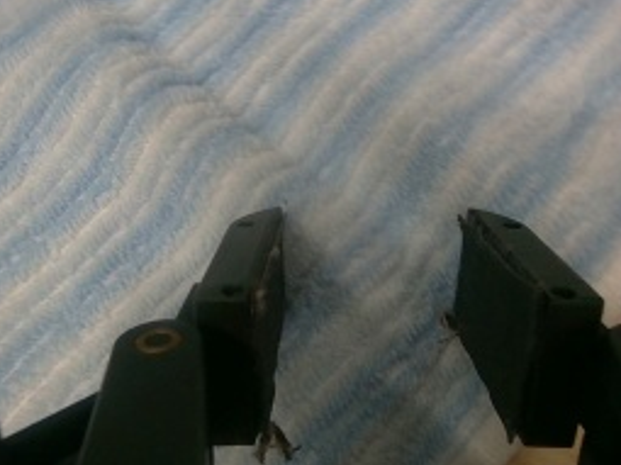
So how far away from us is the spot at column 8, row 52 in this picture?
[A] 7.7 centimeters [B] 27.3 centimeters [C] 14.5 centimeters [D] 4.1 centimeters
C
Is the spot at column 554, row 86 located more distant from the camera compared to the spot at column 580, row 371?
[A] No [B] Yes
B
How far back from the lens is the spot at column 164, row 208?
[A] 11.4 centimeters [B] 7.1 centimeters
A
